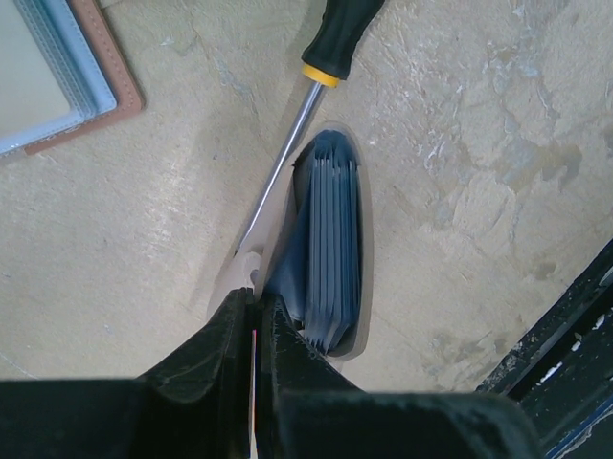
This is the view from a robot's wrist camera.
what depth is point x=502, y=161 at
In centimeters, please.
Approx. 21.7 centimeters
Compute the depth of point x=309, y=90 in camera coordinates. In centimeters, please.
Approx. 18.5 centimeters
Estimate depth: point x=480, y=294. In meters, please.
Approx. 0.253 meters
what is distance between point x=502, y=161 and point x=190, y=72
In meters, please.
Approx. 0.160 meters
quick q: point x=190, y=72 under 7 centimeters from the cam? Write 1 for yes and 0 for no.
0
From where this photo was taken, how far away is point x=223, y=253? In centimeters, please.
Approx. 21.4 centimeters
